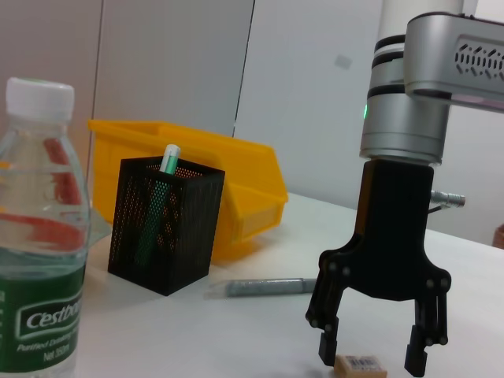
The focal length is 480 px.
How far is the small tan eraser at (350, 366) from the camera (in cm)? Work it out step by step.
Real size ≈ 3.3 cm
Edges: (334, 366), (381, 366)
Size in the image = 381 - 334 = 47 px
Depth = focal length × real size / size in the image = 480 × 3.3 / 47 = 33.7 cm
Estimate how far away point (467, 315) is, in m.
0.508
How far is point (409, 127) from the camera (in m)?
0.306
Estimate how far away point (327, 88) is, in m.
0.931
